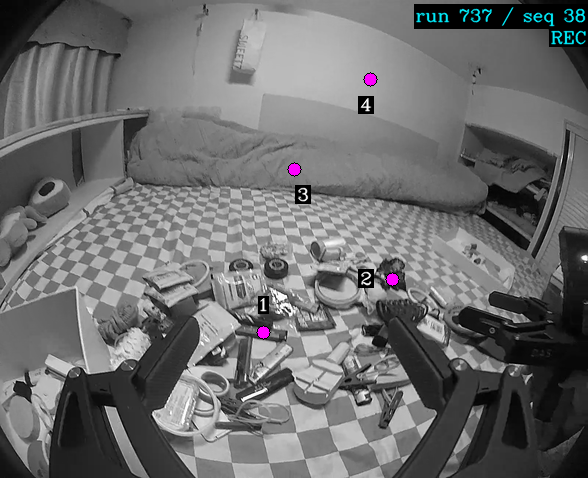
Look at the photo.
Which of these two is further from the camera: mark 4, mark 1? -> That would be mark 4.
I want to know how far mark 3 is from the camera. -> 874mm, roughly.
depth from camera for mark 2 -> About 419mm.
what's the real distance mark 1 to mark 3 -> About 718mm.
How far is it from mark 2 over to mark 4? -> The distance is about 1150mm.
